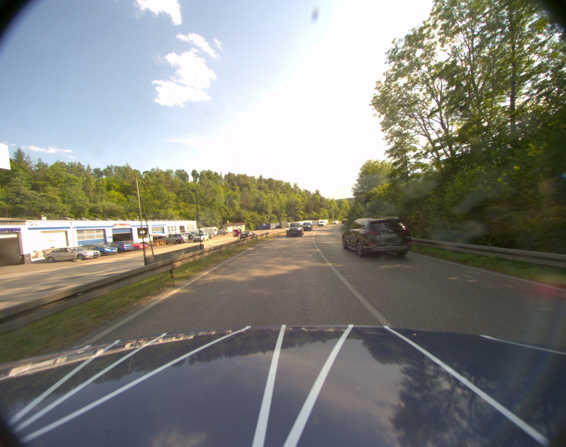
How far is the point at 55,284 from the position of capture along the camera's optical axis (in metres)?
9.96

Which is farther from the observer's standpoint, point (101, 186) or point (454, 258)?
point (101, 186)

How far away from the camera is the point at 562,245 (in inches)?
234

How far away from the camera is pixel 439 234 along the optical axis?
9.33 m

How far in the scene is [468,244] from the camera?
867 cm

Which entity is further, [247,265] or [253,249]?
[253,249]

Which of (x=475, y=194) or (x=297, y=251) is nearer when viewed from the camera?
(x=475, y=194)

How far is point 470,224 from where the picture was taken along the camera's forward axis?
845 cm

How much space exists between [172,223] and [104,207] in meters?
38.8

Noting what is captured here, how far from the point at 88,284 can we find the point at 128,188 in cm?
8781

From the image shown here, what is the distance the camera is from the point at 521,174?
788cm

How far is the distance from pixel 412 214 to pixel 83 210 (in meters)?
81.2

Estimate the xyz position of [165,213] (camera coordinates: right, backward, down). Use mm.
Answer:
(-44633, -74803, -4728)

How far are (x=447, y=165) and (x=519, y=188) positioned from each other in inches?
268

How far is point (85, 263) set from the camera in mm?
18140

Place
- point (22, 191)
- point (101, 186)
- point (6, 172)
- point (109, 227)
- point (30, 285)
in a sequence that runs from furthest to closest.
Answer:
point (101, 186) → point (22, 191) → point (109, 227) → point (30, 285) → point (6, 172)

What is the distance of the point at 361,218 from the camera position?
99.8 feet

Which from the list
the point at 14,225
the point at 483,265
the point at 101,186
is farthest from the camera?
the point at 101,186

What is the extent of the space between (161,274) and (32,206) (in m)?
70.9

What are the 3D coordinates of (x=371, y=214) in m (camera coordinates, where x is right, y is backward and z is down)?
(10.86, -24.80, -1.47)

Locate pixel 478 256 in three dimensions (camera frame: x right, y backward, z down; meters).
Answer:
(6.45, -6.61, 1.02)

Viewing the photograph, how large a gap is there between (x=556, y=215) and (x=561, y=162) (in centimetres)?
171

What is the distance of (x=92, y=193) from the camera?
6571cm
